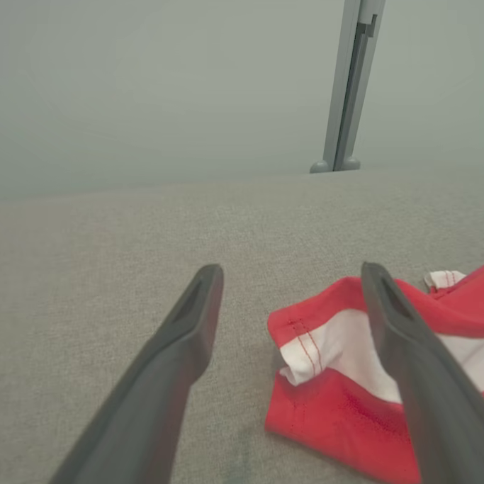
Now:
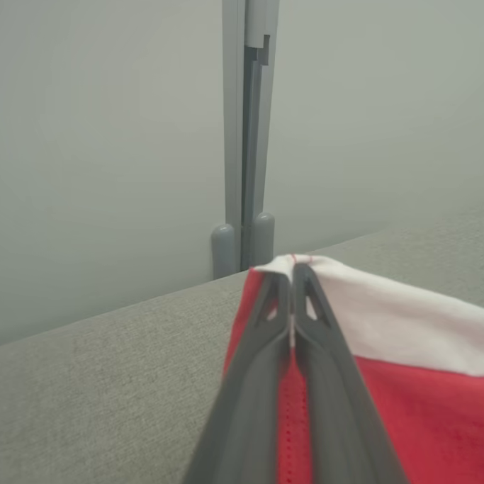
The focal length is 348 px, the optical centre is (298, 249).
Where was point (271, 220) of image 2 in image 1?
[357, 162]
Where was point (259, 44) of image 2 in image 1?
[368, 21]
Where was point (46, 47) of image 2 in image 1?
[233, 18]
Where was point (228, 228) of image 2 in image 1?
[324, 163]
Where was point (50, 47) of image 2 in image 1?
[235, 19]
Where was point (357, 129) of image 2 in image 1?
[440, 95]
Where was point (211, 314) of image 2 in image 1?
[317, 176]
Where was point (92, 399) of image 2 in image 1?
[258, 193]
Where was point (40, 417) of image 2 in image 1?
[235, 194]
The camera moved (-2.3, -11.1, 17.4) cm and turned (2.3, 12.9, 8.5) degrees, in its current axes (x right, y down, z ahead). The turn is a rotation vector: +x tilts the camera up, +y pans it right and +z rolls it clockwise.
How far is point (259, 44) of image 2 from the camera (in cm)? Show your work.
Match in image 1: (368, 21)
Lens distortion: small
With the camera's turn undone = (368, 21) rotated by (-2.3, -12.9, -8.5) degrees = (256, 40)
Disparity in y = 40 - 44 = -4 px, too small to triangulate
Depth: about 43.8 cm
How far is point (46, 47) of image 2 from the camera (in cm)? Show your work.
Match in image 1: (233, 18)
Lens distortion: too large to triangulate
Depth: about 31.9 cm
